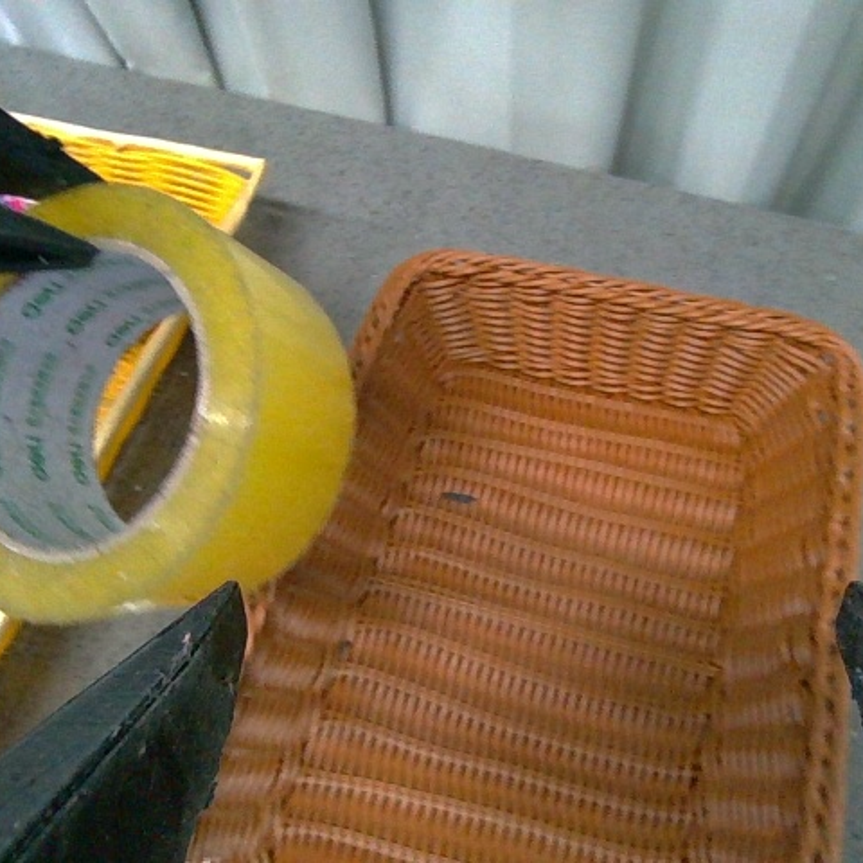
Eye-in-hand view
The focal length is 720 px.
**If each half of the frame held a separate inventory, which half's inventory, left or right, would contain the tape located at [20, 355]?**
Left.

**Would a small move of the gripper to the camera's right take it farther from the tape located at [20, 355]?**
Yes.

